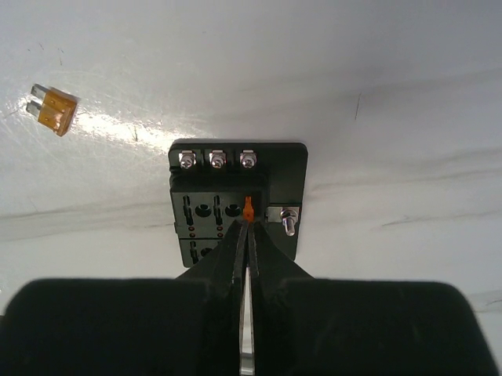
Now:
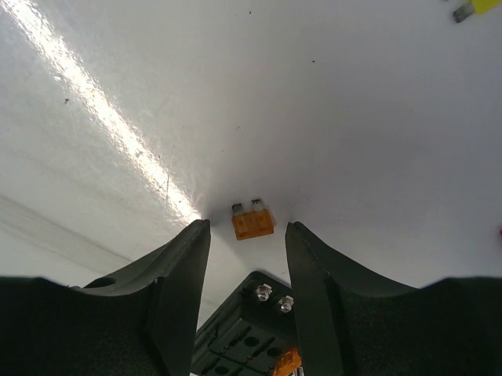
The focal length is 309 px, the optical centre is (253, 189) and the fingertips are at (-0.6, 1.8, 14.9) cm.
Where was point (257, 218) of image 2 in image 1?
[52, 105]
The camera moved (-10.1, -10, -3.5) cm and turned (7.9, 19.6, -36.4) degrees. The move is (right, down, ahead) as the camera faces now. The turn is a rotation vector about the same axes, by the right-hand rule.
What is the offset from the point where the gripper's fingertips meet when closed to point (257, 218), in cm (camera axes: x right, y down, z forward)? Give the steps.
In image 1: (52, 105)
Lens distortion: small
Corrected for the turn = (52, 105) rotated by (-7.9, -19.6, 36.4) degrees = (-7, -32)
Disparity in x = -7 - 257 = -264 px
Pixels from centre = -7 - 253 = -260 px
Depth = (focal length * move right - pixels from centre * move ahead) / disparity = (309 * (-10.1) - (-260) * (-3.5)) / (-264) = (-3120.9 - 910) / (-264) = -4030.9 / (-264) = 15.3 cm
Right of the camera = (x - centre x) * depth / focal length = (257 - 253) * 15.3 / 309 = 0.2 cm
Down from the camera = (y - centre y) * depth / focal length = (218 - 189) * 15.3 / 309 = 1.4 cm
From the fingertips = (right, down, depth) - fingertips = (0.2, 1.4, 15.3) - (-0.6, 1.8, 14.9) = (0.8, -0.4, 0.4) cm
Is that point where the fingertips would close? maybe
